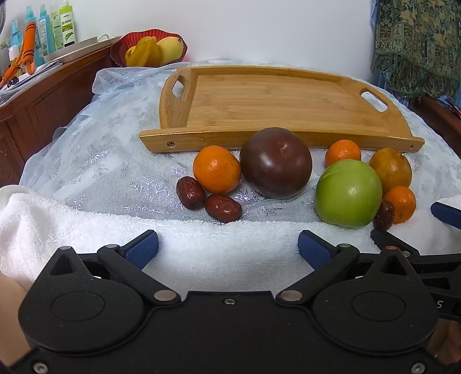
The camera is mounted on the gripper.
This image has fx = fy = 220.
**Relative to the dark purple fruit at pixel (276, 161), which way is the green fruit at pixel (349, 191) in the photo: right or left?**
Right.

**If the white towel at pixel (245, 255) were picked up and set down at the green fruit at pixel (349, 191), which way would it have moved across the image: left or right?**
Right.

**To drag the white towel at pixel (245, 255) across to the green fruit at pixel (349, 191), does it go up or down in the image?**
Up.

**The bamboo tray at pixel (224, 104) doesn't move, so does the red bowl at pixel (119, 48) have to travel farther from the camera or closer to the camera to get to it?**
Closer.

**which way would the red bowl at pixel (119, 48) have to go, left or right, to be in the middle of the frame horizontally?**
Right.

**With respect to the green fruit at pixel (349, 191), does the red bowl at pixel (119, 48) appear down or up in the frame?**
Up.

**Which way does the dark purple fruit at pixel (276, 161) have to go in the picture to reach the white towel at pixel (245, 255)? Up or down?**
Down.

